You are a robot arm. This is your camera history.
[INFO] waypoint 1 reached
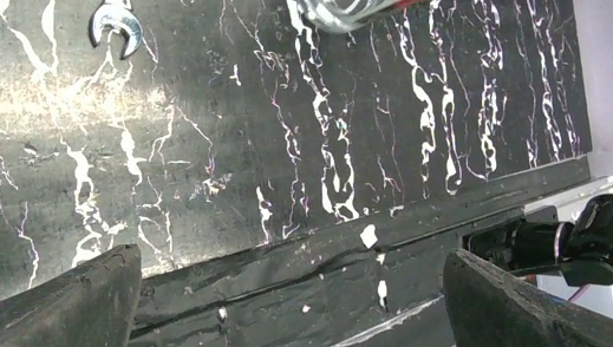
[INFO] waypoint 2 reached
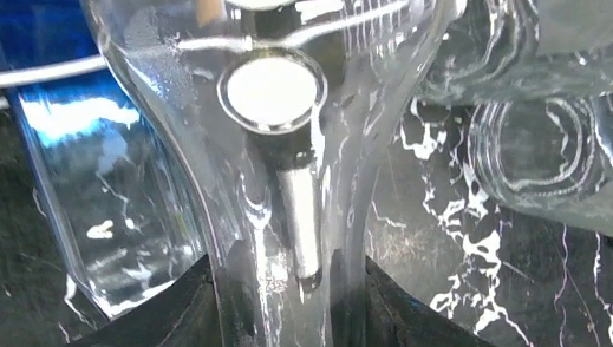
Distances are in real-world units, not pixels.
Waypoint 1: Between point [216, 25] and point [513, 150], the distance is 16.2 inches.
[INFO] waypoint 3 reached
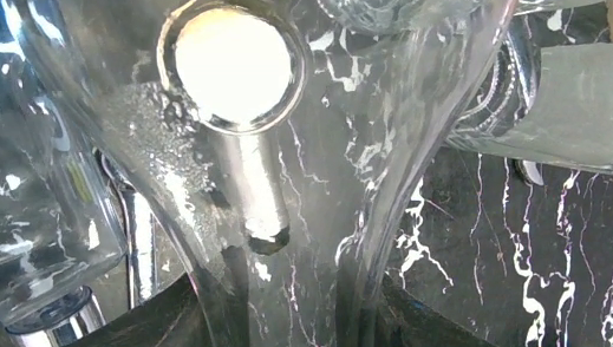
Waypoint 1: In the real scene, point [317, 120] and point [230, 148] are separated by 3.5 inches, point to point.
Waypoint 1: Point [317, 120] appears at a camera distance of 17.3 inches.
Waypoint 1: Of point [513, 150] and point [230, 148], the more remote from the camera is point [513, 150].
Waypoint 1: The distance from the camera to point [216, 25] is 15.2 inches.
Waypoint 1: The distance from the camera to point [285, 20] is 16.8 inches.
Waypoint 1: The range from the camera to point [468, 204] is 22.3 inches.
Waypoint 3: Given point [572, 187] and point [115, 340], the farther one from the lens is point [572, 187].
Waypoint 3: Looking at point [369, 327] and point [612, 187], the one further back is point [612, 187].
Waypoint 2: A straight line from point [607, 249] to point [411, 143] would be 6.8 inches long.
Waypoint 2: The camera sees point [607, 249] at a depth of 14.4 inches.
